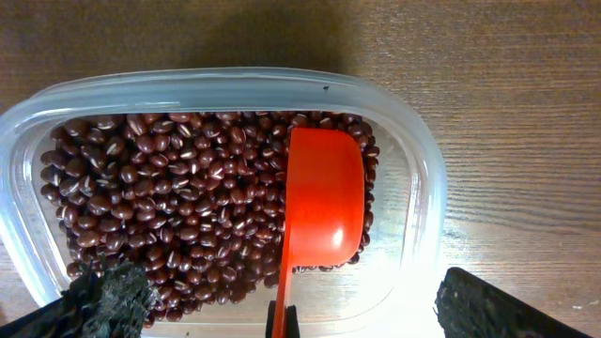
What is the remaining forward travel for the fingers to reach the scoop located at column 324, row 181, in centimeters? 2.6 cm.
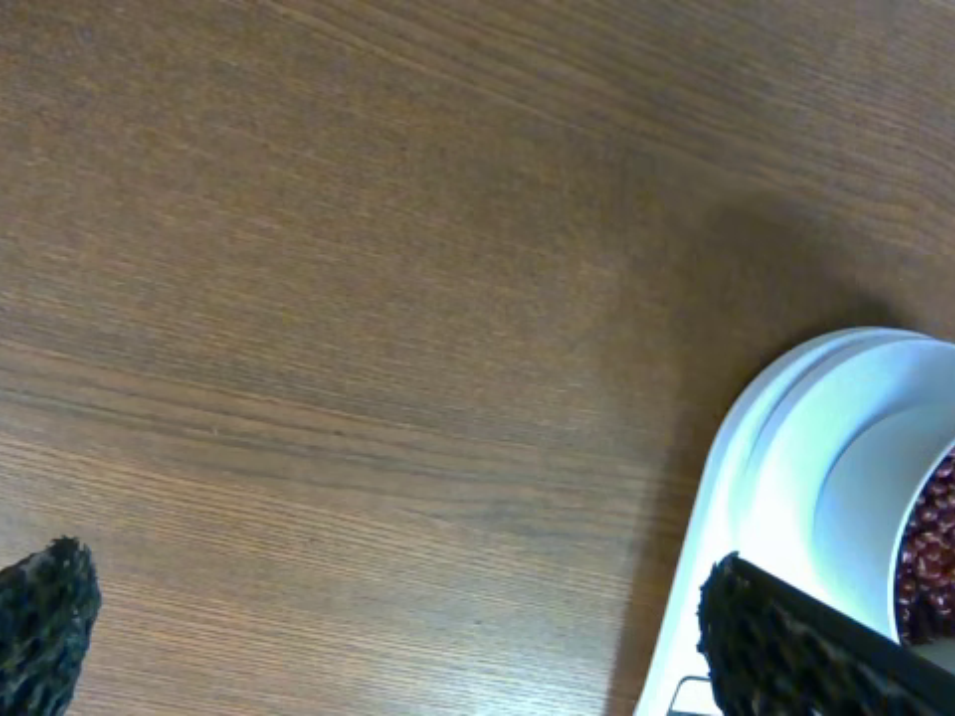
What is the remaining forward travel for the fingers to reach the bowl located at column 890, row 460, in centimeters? 11.9 cm.
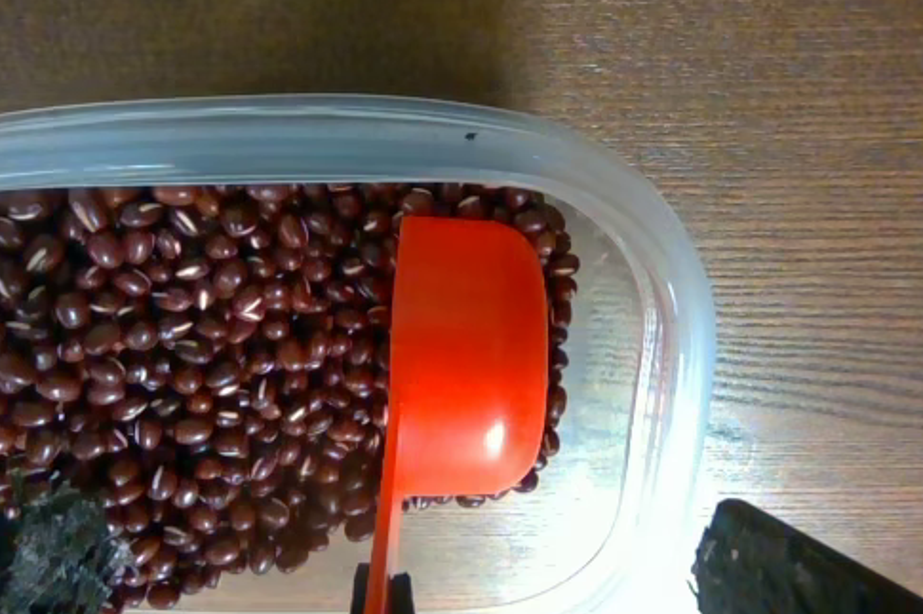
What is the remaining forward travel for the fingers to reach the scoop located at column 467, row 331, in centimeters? 2.8 cm.
